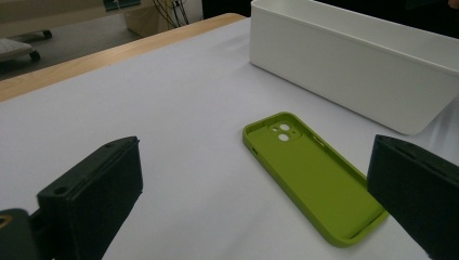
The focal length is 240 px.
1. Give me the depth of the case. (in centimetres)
Maybe 23.9 cm.
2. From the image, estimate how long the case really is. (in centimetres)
Maybe 15.3 cm.
